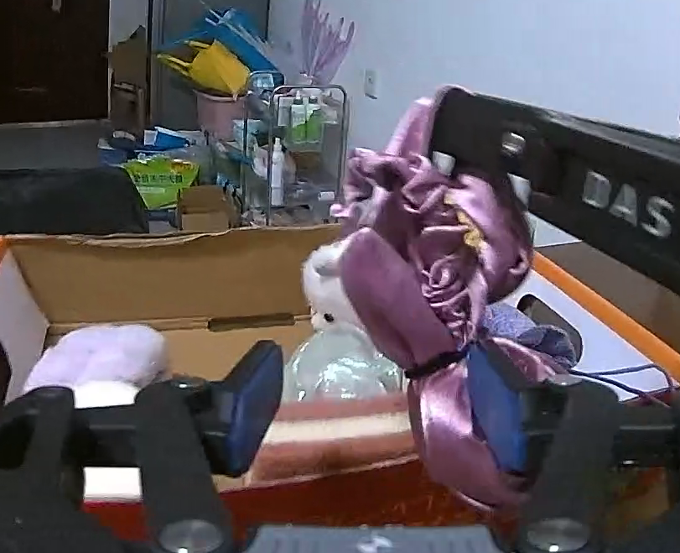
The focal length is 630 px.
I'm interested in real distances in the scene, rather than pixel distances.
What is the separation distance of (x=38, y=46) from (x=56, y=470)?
4.608 metres

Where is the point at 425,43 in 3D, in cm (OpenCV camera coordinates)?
(20.6, -56.5, 144.4)

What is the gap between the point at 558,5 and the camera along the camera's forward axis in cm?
98.6

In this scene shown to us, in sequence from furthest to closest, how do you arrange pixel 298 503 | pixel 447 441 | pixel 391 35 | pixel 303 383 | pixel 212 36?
1. pixel 212 36
2. pixel 391 35
3. pixel 303 383
4. pixel 298 503
5. pixel 447 441

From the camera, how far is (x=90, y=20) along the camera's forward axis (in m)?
3.910

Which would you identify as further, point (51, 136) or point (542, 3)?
point (51, 136)

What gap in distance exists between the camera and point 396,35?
1.578 m

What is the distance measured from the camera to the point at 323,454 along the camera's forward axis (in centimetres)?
20.7

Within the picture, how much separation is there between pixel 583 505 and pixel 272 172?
193.9 cm

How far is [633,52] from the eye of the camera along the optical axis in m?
0.847

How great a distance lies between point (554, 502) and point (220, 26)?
252.0cm

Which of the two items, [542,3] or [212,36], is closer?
[542,3]

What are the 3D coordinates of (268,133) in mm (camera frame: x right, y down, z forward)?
(-232, -455, 1978)

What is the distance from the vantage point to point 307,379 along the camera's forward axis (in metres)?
0.271

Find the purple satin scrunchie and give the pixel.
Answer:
[440, 279]

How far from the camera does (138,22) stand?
4049 mm

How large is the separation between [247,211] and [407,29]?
0.908 m

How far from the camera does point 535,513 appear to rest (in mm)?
68
